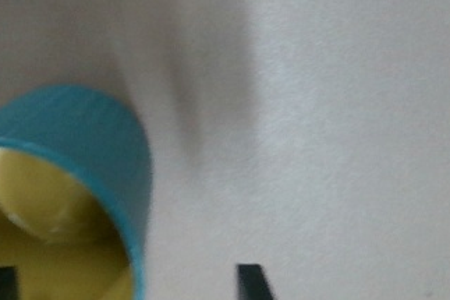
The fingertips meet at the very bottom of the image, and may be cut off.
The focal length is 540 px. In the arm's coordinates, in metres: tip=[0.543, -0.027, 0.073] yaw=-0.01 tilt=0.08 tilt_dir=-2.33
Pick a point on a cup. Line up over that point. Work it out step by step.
Cup: pixel (89, 138)
Going straight down, the gripper lands at: (126, 288)
Gap right in the image ≈ -0.010 m
Gap up in the image ≈ 0.045 m
Image right, in the arm's axes = (cos(yaw), sin(yaw)) = (cos(-0.01), sin(-0.01)) = (1.000, -0.010)
Image up, in the arm's axes = (-sin(yaw), cos(yaw)) = (0.010, 1.000)
Move = gap right × image right + gap up × image up = -0.010 × (1.000, -0.010) + 0.045 × (0.010, 1.000) = (-0.010, 0.045) m
Goal = tip + move = (0.543, -0.027) + (-0.010, 0.045) = (0.533, 0.018) m
Length of the move = √((-0.010)² + 0.045²) = 0.046 m
Already lined up (within 0.02 m)? 0.046 ≥ 0.02, so no
